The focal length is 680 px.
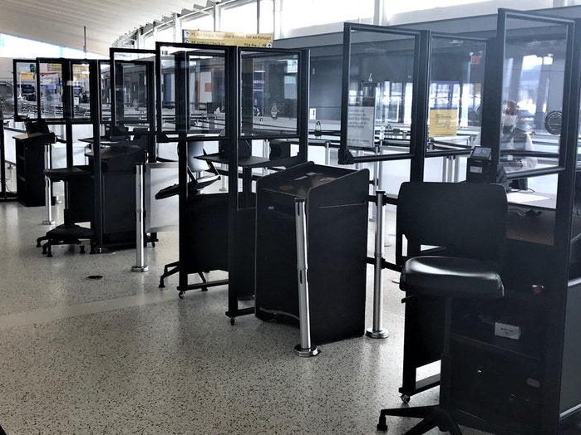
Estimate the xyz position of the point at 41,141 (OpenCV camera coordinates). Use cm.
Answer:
(-301, -92, 827)

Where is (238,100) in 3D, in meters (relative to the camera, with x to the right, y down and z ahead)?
(-0.34, -0.76, 4.37)

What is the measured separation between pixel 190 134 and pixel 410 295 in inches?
97.4

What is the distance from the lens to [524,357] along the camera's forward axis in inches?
106

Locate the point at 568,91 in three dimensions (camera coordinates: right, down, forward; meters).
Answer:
(1.07, -0.48, 2.56)

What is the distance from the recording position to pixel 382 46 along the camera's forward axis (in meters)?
4.32

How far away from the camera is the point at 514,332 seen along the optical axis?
272cm

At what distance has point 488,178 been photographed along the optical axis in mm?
2626

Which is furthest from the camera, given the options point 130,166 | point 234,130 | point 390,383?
point 130,166

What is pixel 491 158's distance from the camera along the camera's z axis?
2.59 meters

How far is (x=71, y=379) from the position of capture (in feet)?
11.3

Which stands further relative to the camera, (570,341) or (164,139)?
(164,139)

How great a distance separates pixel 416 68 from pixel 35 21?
2816 cm

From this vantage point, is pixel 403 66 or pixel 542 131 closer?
pixel 542 131

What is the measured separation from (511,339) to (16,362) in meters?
2.56

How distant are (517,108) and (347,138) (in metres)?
1.29

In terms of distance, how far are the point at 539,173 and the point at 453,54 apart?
7.04 feet

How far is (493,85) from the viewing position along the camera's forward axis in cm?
260

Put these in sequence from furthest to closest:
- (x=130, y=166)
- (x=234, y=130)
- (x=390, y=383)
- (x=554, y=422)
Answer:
(x=130, y=166), (x=234, y=130), (x=390, y=383), (x=554, y=422)

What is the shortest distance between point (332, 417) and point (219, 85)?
284 cm

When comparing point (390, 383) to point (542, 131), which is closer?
point (542, 131)

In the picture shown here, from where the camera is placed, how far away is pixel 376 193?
4009mm

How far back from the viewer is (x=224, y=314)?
4552mm
